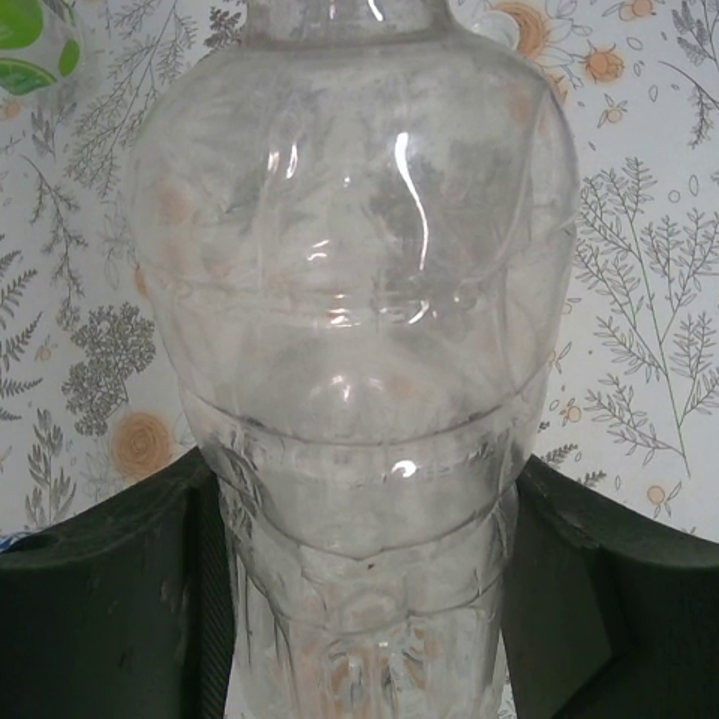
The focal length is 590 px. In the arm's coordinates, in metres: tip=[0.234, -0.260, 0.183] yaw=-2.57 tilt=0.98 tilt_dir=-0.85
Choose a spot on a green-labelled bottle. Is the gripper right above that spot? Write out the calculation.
Green-labelled bottle: at (15, 38)
Spot straight below the gripper: (438, 423)
Gap right in the image ≈ -0.228 m
Gap up in the image ≈ 0.215 m
Image right, in the arm's axes = (cos(yaw), sin(yaw)) = (cos(-2.57), sin(-2.57)) = (-0.841, -0.541)
Image up, in the arm's axes = (-sin(yaw), cos(yaw)) = (0.541, -0.841)
Move = gap right × image right + gap up × image up = -0.228 × (-0.841, -0.541) + 0.215 × (0.541, -0.841) = (0.308, -0.057) m
Goal = tip + move = (0.234, -0.260) + (0.308, -0.057) = (0.542, -0.317) m
Distance to move = √(0.308² + (-0.057)²) = 0.313 m
Lined up (within 0.02 m)? 0.313 ≥ 0.02, so no
